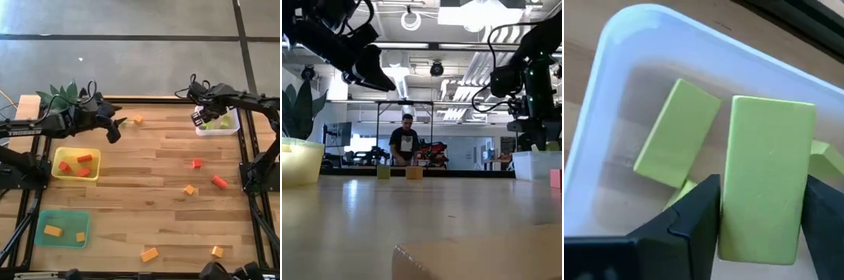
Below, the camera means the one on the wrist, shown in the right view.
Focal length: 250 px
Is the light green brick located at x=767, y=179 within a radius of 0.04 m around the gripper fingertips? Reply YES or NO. YES.
